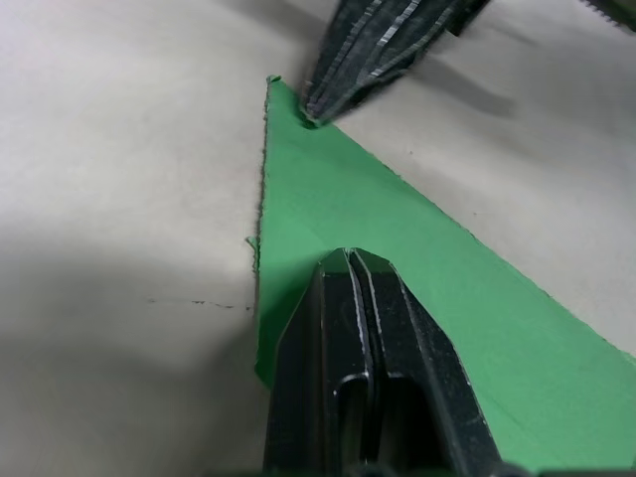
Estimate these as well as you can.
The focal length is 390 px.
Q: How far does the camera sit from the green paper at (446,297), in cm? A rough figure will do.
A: around 10 cm
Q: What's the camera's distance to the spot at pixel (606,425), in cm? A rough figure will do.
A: around 10 cm
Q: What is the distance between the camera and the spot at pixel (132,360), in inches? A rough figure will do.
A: around 3 in
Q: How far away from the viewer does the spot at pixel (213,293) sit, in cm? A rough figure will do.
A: around 9 cm
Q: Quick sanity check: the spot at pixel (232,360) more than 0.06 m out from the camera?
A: yep
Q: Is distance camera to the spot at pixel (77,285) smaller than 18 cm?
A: yep
